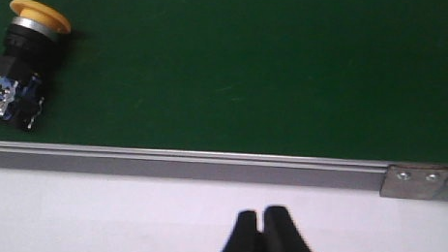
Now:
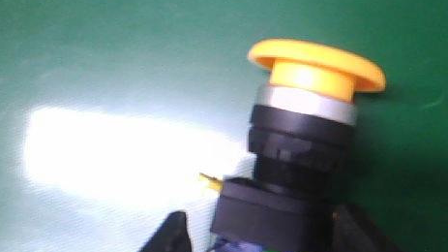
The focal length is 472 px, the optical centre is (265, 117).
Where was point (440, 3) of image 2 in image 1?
out of view
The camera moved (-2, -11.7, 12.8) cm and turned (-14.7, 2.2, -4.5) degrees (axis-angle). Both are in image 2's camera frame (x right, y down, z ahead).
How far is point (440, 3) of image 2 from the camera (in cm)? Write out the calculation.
Match in image 1: out of view, so can't triangulate
Depth by eye ≈ 15.3 cm
